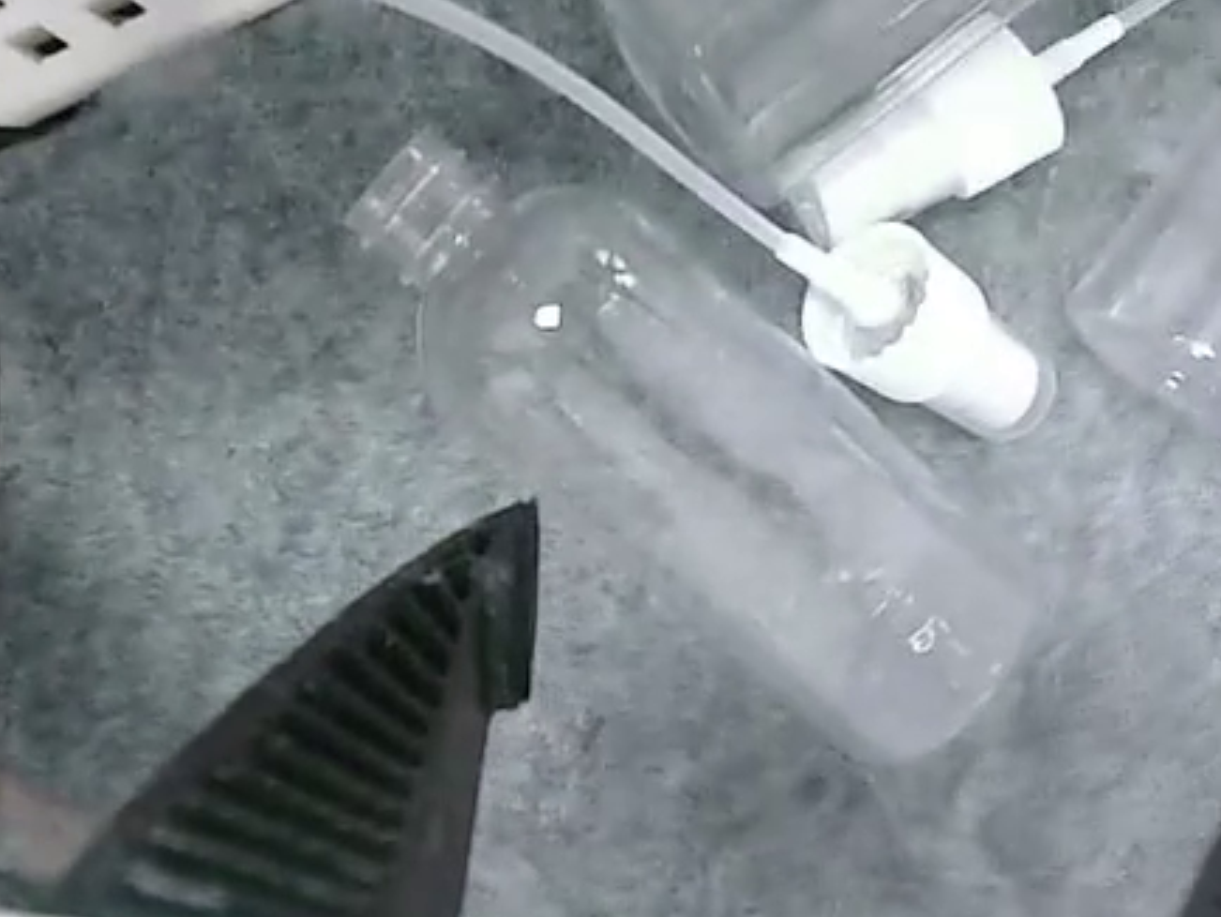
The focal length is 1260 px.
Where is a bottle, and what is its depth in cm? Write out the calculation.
Pixel: (656, 406)
Opposite edges: (380, 175), (984, 697)
Size in pixels = sqrt((984 - 380)^2 + (697 - 175)^2) = 798 px
Real size: about 13.5 cm
Depth = focal length * real size / size in pixels = 1260 * 13.5 / 798 = 21.3 cm
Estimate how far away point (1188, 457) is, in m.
0.22
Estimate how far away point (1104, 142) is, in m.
0.21
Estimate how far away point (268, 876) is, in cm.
8.6
